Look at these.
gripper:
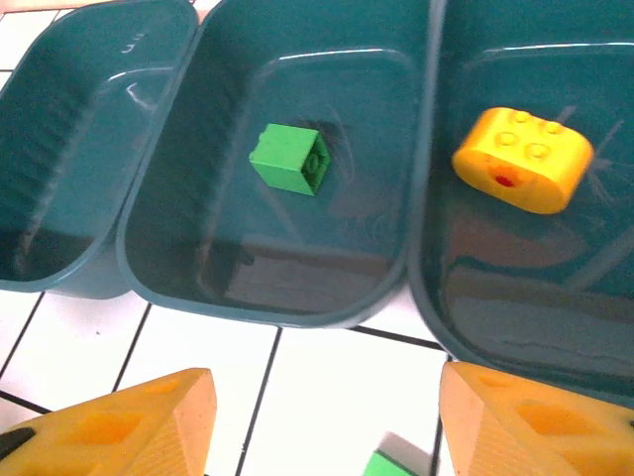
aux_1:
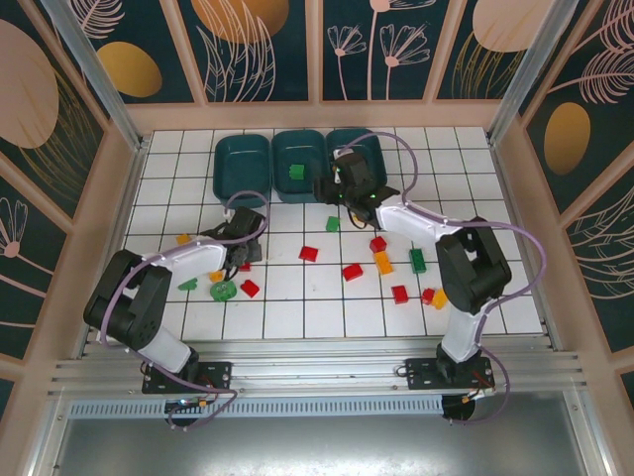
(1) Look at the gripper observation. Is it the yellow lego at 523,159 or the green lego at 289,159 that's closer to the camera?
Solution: the yellow lego
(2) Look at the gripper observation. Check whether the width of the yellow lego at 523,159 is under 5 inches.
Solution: yes
